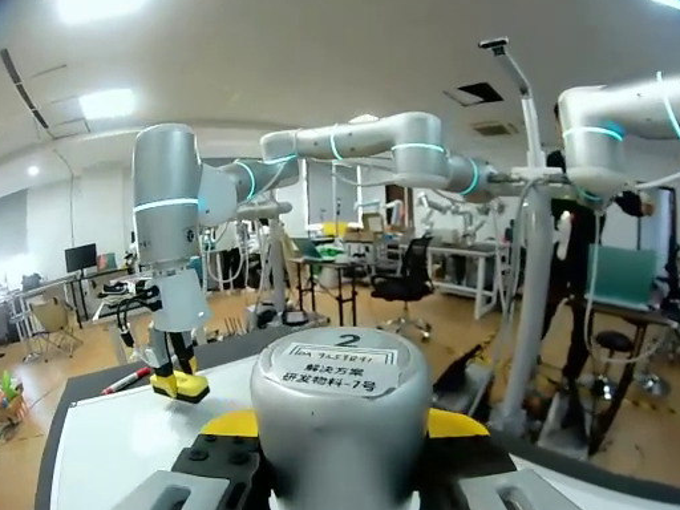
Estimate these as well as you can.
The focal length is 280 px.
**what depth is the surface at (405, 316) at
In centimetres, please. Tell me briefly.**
From the viewpoint of this photo, the surface at (405, 316) is 255.6 cm away.

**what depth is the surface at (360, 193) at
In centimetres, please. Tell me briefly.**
The surface at (360, 193) is at a depth of 549.4 cm.

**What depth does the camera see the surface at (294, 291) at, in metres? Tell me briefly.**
Looking through the camera, the surface at (294, 291) is about 3.050 m away.

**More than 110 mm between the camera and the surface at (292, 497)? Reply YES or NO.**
NO

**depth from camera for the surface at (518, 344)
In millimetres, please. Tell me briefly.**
The surface at (518, 344) is at a depth of 836 mm.

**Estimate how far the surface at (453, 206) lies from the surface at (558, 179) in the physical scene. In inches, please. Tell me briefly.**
As the crow flies, the surface at (558, 179) to the surface at (453, 206) is 128.9 in.

